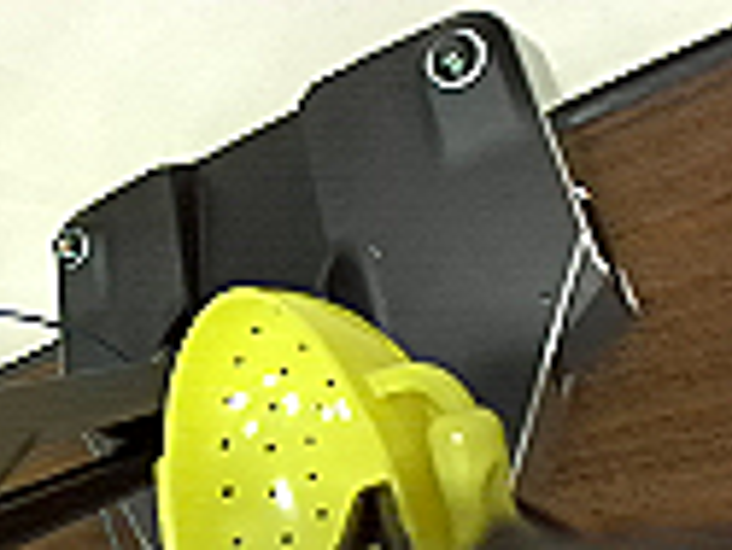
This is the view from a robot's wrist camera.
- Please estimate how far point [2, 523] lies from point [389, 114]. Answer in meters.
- Just about 0.425 metres.
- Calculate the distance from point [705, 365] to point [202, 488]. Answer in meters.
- Around 0.646 metres.
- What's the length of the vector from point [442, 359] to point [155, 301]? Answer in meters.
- ~0.359 metres
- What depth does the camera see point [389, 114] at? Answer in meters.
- About 0.508 metres from the camera.
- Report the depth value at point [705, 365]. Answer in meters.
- Looks like 0.640 metres.
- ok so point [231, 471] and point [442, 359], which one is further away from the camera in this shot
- Point [442, 359] is deeper.
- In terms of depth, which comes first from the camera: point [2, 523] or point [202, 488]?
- Point [202, 488] is nearer the lens.
